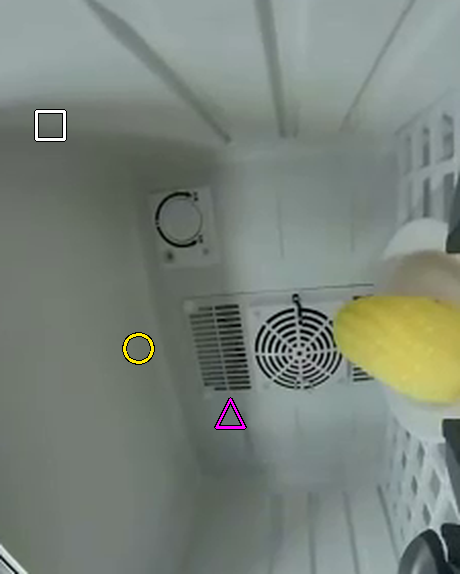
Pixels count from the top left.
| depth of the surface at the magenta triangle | 304mm |
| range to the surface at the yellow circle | 260mm |
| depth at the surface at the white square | 137mm |
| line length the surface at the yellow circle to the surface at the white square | 177mm |
